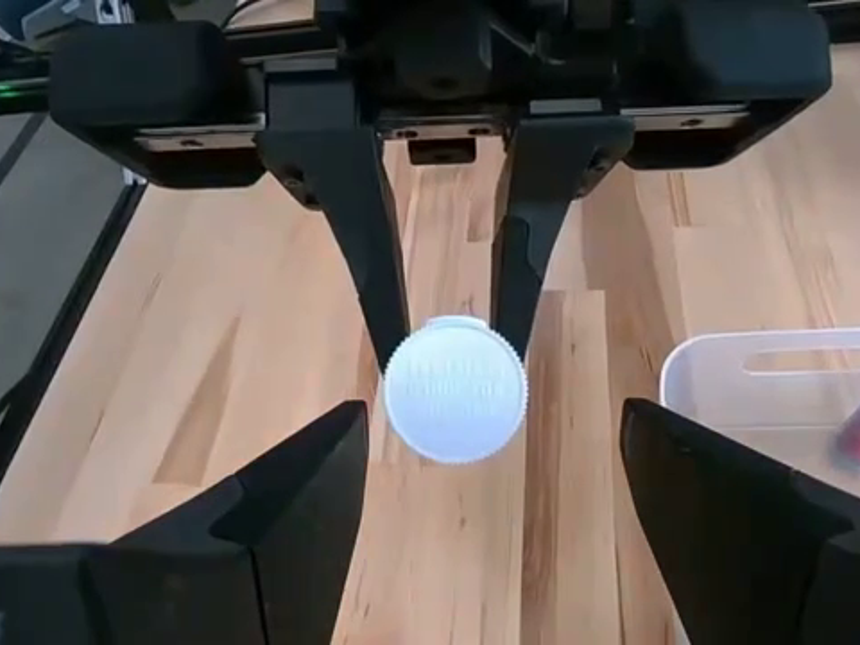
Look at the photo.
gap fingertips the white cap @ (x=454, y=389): 1.2 cm.
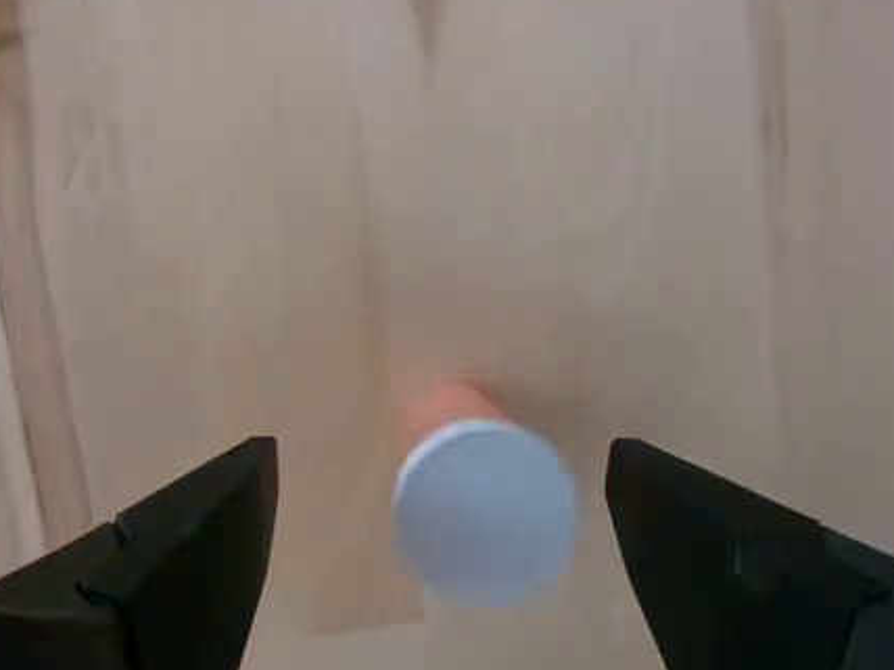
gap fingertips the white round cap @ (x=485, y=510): 1.4 cm.
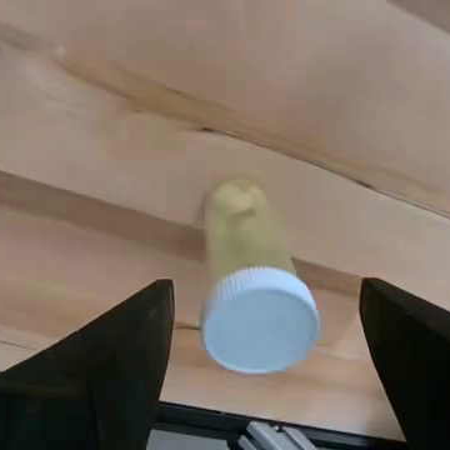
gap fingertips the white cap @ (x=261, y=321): 2.2 cm.
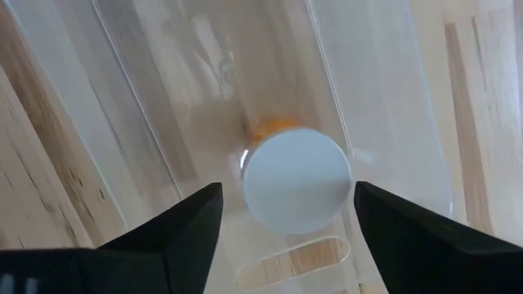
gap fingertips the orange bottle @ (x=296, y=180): 1.7 cm.
